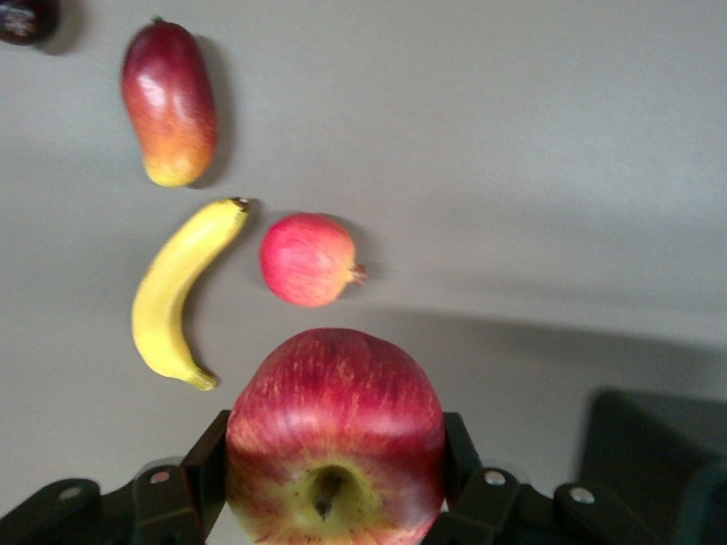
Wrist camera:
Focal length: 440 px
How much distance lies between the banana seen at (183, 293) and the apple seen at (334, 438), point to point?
Roughly 31.8 centimeters.
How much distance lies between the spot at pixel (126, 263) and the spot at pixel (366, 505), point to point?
Roughly 37.7 centimeters.
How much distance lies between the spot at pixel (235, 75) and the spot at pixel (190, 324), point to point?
Roughly 23.2 centimeters.
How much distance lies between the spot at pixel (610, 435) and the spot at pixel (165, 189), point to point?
Roughly 46.1 centimeters.
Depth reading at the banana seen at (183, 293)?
Roughly 39.5 centimeters.
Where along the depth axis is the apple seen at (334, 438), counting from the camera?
Roughly 11.9 centimeters.
